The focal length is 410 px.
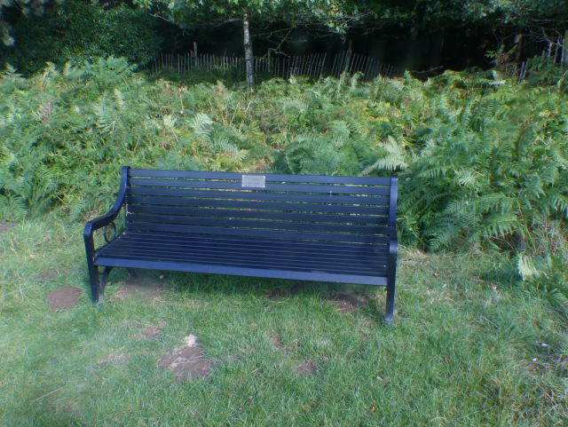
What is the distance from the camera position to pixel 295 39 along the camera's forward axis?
51.4 feet

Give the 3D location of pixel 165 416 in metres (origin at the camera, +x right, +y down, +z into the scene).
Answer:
(-0.68, 1.16, 2.33)

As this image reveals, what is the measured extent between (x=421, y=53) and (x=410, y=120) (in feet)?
34.5

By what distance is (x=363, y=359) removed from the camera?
273 cm

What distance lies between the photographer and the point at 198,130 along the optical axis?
587 cm

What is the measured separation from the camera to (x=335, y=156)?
4695 mm

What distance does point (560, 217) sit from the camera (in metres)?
3.84

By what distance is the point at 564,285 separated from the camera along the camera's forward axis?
10.4ft

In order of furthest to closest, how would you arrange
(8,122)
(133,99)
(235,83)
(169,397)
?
(235,83), (133,99), (8,122), (169,397)

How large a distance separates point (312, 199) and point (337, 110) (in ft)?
11.0

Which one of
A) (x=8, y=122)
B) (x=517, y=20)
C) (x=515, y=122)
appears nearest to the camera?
(x=515, y=122)

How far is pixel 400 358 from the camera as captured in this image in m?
2.72

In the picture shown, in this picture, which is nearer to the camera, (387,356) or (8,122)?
(387,356)

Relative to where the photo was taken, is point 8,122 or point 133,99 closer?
point 8,122

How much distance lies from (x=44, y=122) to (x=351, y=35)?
11628 millimetres

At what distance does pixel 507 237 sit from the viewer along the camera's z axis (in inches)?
158

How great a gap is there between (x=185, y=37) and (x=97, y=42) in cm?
360

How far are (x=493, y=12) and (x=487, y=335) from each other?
7.64m

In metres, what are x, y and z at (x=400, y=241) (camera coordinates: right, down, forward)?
(1.23, 0.29, 4.32)

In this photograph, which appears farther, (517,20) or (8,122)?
(517,20)

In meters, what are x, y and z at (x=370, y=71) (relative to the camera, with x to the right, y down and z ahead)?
(2.68, -4.39, 12.65)

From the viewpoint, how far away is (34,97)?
18.1 ft

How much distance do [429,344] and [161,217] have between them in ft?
8.19
